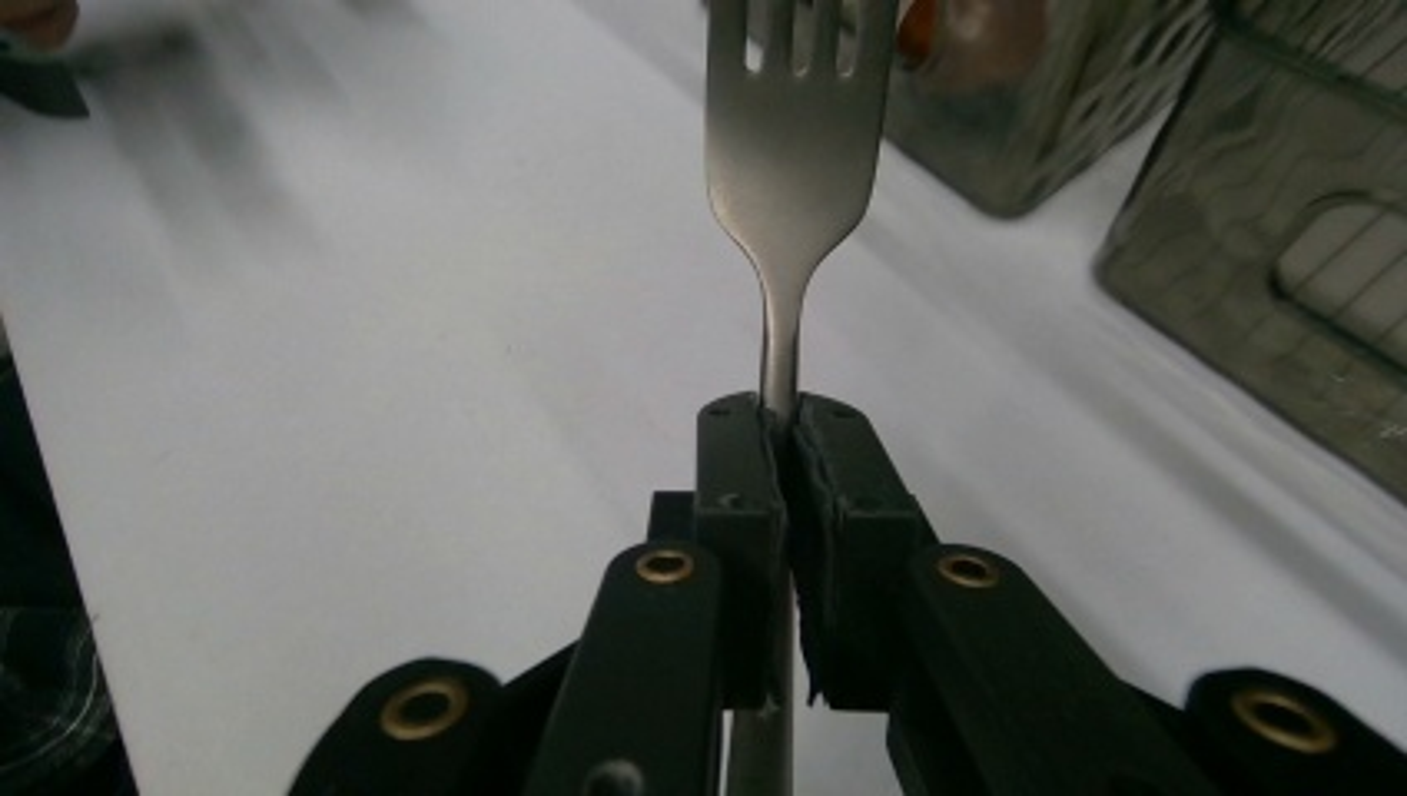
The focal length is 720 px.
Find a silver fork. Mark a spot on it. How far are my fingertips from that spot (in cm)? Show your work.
Where the fingertips would meet: pixel (759, 440), depth ≈ 11.2 cm
Silver fork: pixel (794, 124), depth ≈ 9.4 cm
Ahead = object depth − fingertip depth = 9.4 − 11.2 = -1.8 cm
Right of the fingertips ≈ 0.3 cm
Down from the fingertips ≈ -4.2 cm
Straight-line distance = √(ahead² + right² + down²) = √((-1.8)² + 0.3² + (-4.2)²) = 4.6 cm
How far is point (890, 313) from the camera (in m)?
0.19
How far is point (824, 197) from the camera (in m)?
0.10
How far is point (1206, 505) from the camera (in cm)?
15.9
